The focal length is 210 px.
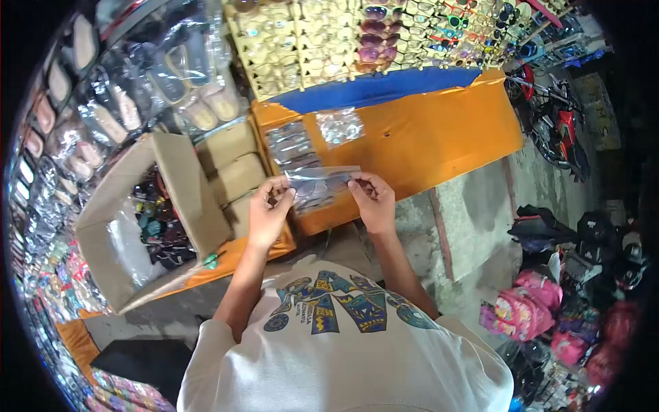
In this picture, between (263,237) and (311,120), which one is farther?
(311,120)

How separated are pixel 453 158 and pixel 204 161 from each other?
3.180 ft

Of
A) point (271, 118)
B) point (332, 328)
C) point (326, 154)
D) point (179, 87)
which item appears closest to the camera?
point (332, 328)

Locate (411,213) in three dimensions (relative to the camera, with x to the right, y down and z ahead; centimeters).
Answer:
(58.8, 1.2, 151.8)

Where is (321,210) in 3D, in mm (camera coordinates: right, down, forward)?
(-41, -4, 737)

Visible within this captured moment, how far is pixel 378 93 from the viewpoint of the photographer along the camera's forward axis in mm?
726

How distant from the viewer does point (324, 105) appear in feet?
2.273

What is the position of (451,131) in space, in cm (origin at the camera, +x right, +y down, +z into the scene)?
(53.3, -35.8, 79.2)

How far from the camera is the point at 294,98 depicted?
2.127 feet

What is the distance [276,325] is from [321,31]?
27.01 inches

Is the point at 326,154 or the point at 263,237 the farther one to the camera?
the point at 326,154

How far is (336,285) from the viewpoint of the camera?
0.328 m

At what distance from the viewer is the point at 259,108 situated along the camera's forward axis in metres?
0.627

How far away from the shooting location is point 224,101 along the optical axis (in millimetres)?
493

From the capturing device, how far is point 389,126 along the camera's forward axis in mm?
765

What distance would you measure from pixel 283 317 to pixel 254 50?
24.00 inches

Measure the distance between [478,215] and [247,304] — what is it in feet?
5.844

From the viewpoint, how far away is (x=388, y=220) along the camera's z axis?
0.392 metres

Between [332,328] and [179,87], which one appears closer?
[332,328]

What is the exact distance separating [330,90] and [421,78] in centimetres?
41.0

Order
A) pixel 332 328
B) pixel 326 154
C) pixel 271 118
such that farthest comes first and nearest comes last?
pixel 326 154
pixel 271 118
pixel 332 328

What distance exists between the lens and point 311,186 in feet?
1.402

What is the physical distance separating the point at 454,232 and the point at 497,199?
0.579 m
